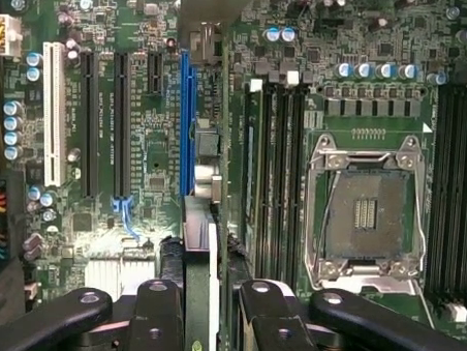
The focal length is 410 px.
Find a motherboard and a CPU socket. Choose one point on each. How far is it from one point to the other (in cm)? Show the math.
Motherboard: at (337, 107), depth ≈ 25.2 cm
CPU socket: at (364, 236), depth ≈ 26.2 cm
Gap across the image ≈ 8.6 cm
Depth gap = 26.2 - 25.2 = 1.0 cm
Straight-line distance = √(gap across the image² + depth gap²) = √(8.6² + 1.0²) = 8.7 cm
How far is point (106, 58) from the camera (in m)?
0.252
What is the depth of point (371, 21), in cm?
25.2
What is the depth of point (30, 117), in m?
0.253
